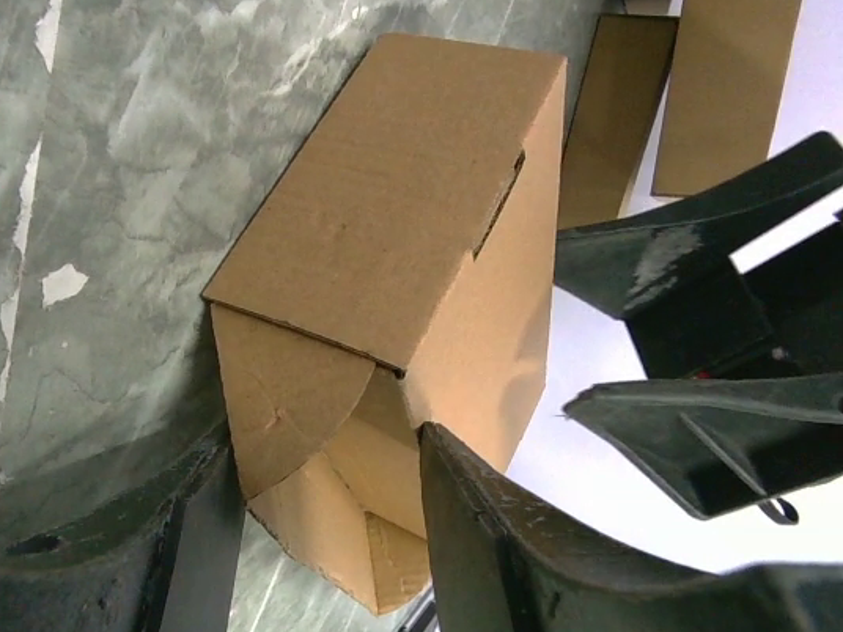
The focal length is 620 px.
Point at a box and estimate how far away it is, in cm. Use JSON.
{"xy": [633, 46], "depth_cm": 42.0}
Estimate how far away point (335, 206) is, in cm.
13.9
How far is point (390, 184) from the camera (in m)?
0.138
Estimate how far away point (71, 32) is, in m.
0.091
